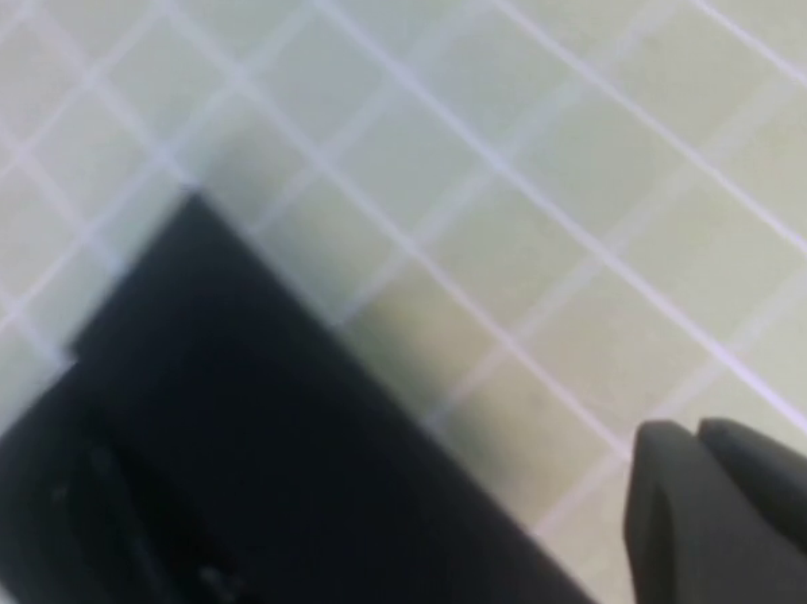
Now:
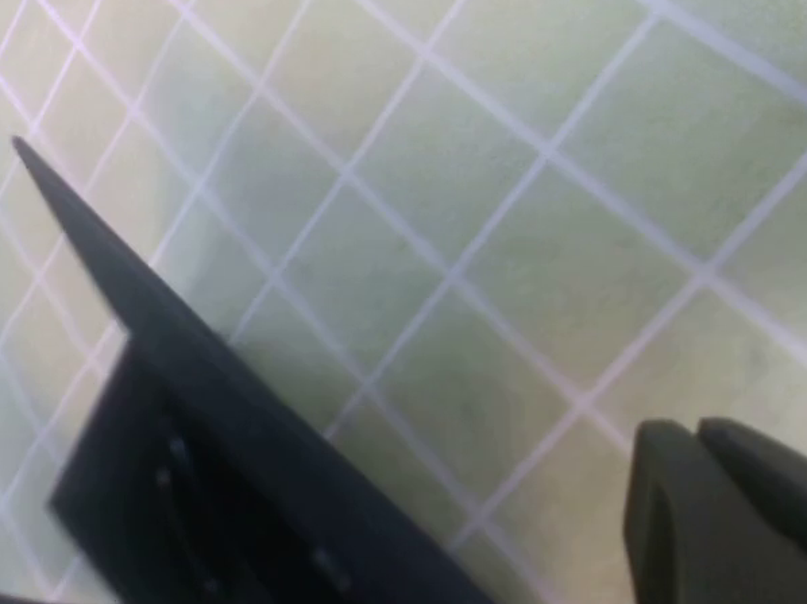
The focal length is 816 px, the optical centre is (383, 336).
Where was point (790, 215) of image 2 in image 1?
[567, 309]
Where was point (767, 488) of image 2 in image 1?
on the gripper
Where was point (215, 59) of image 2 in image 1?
[99, 130]
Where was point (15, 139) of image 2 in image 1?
out of view
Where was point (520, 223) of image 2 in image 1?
[382, 298]
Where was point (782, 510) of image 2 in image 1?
on the gripper
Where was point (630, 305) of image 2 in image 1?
[463, 363]
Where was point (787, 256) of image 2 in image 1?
[565, 336]
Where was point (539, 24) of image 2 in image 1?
[398, 154]
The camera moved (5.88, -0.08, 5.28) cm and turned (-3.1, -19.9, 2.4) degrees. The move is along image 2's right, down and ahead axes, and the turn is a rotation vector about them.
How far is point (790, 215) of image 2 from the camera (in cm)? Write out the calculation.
In image 1: (567, 309)
Lens distortion: small
Without the rotation = (567, 309) rotated by (3.1, 19.9, -2.4) degrees = (904, 241)
Parallax in x = 904 - 790 = 114 px
Pixels from centre = 904 - 383 = 521 px
Depth = (focal length × move right - pixels from centre × move ahead) / parallax = (816 × 5.88 - 521 × 5.28) / 114 = (4798.08 - 2750.88) / 114 = 2047.2 / 114 = 18.0 cm
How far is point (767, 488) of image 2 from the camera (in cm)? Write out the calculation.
In image 1: it moves with the camera, so can't triangulate
Estimated depth ≈ 9.3 cm
